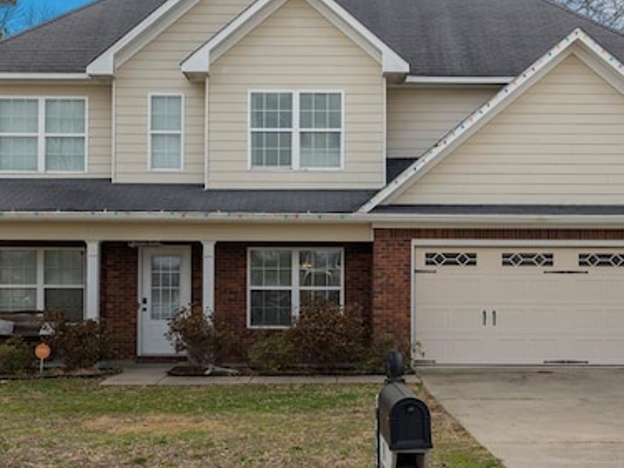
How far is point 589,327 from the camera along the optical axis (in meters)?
13.8

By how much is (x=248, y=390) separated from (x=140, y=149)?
626 cm

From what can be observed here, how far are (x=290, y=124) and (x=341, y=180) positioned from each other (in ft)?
5.03

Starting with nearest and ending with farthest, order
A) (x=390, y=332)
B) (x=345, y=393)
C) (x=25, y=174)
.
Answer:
(x=345, y=393)
(x=390, y=332)
(x=25, y=174)

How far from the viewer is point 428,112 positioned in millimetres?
16186

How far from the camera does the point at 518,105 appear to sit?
46.0 feet

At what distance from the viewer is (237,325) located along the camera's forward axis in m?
14.9

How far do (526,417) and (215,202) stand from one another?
7.41m

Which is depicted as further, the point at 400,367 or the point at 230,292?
the point at 230,292

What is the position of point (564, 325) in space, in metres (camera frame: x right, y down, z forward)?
(4.69, 1.69, 13.83)

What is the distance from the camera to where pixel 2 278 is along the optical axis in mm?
15447

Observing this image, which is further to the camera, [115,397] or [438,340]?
[438,340]

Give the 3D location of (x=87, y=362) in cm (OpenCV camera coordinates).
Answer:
(-405, 232, 1373)

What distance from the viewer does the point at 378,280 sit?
13.6 meters

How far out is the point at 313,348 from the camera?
13265mm

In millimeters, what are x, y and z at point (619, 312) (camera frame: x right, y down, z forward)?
(5710, 1449, 13824)

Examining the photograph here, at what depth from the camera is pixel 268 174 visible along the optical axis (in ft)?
49.5

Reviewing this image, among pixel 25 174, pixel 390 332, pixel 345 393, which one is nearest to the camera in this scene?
pixel 345 393

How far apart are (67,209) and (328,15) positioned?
6.25 m

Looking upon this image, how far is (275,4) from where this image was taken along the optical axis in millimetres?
15116

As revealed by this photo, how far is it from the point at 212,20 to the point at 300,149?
339cm

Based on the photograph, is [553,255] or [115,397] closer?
[115,397]

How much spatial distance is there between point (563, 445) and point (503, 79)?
980cm
